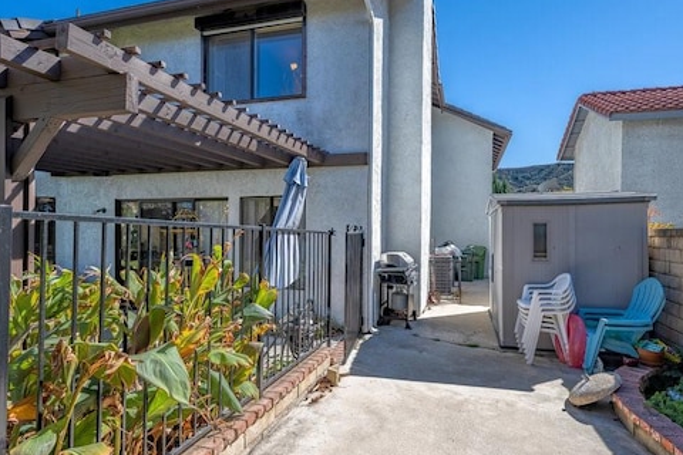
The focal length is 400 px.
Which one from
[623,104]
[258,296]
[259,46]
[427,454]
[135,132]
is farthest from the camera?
[623,104]

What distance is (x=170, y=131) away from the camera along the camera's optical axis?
5.31 meters

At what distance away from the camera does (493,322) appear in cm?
759

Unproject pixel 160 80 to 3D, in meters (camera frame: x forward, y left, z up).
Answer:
(3.93, 1.68, 1.37)

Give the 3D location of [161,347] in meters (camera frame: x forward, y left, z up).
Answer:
(2.08, 0.89, -0.61)

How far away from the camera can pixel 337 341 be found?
5608mm

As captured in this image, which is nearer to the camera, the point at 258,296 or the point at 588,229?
the point at 258,296

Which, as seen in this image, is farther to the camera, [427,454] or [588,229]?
[588,229]

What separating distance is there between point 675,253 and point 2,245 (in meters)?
6.93

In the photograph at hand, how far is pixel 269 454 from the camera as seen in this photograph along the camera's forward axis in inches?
121

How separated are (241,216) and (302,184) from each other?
6.68ft

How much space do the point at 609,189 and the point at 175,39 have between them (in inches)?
442

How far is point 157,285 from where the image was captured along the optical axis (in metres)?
2.73

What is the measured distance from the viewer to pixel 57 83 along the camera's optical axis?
387 centimetres

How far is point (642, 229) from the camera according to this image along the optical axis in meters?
5.73

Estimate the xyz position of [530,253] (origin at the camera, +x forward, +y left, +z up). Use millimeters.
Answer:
(6166, -2986, -418)

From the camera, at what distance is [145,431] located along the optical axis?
2.22 meters

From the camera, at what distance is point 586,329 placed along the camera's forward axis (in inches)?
214

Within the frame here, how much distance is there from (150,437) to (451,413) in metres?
2.64

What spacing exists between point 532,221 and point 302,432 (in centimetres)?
471

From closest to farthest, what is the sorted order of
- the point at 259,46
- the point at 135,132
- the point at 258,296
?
1. the point at 258,296
2. the point at 135,132
3. the point at 259,46

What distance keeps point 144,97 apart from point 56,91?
70 cm
